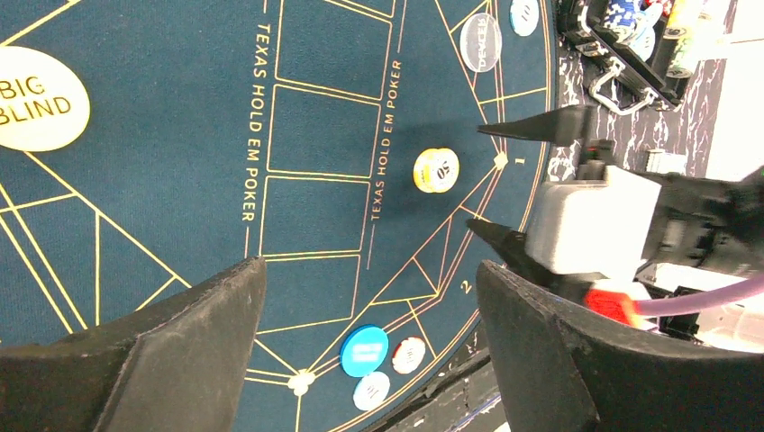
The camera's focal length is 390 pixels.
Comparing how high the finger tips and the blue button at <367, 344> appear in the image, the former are higher.
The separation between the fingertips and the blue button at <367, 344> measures 0.23 m.
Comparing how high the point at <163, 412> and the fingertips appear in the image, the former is lower.
